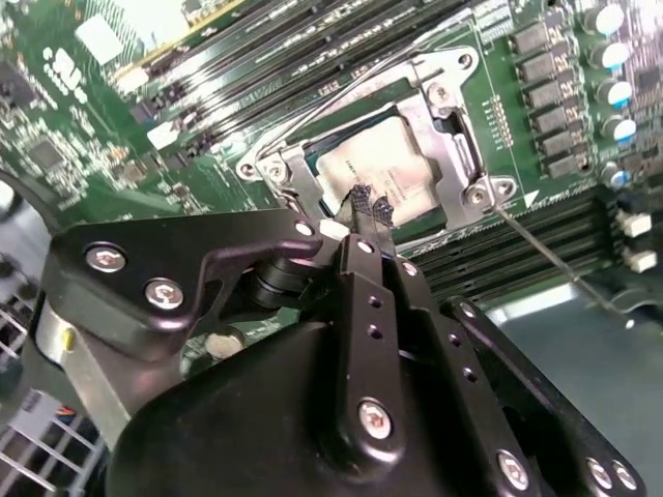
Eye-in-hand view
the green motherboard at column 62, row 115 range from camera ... 164 millimetres.
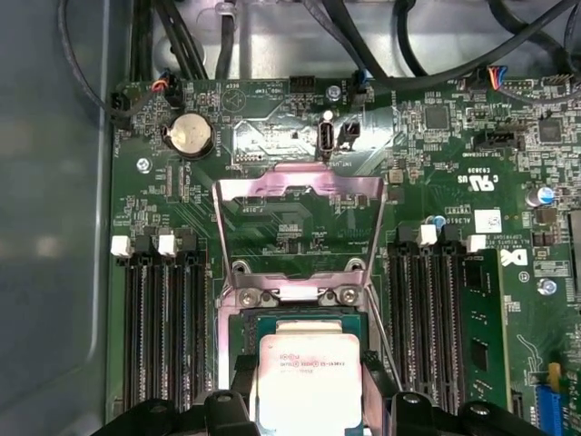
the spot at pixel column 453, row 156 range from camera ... 179 millimetres.
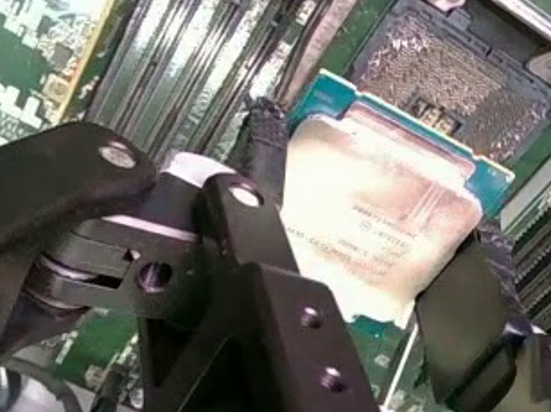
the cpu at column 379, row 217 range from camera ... 146 millimetres.
